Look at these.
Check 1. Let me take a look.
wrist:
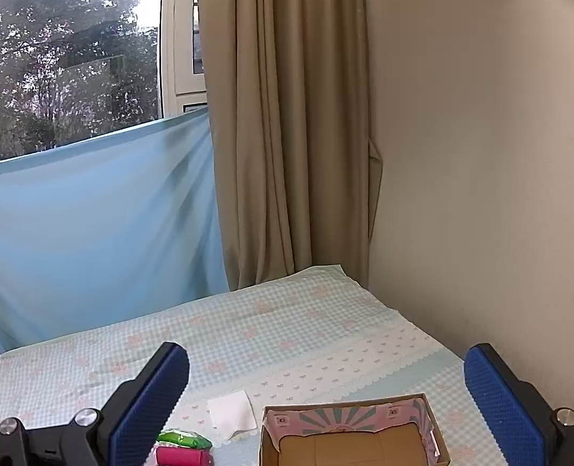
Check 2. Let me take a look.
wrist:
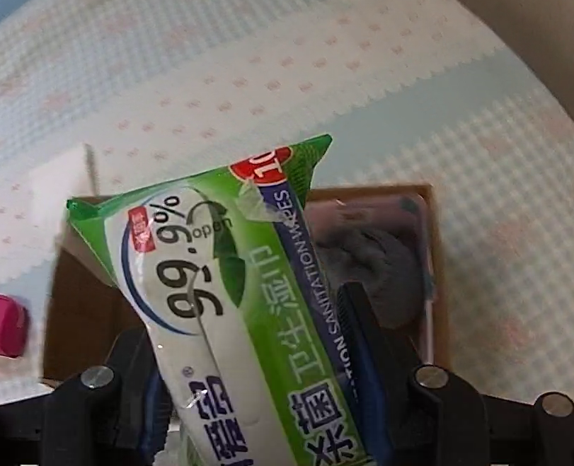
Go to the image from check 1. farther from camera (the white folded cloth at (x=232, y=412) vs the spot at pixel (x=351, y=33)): the spot at pixel (x=351, y=33)
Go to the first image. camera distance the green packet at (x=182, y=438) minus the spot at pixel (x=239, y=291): -53 cm
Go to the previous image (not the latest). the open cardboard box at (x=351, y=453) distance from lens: 52 cm
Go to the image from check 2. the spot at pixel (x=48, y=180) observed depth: 49 cm
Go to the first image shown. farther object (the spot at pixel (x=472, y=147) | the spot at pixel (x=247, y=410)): the spot at pixel (x=472, y=147)
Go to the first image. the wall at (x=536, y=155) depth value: 61 cm
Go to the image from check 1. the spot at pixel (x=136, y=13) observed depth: 88 cm
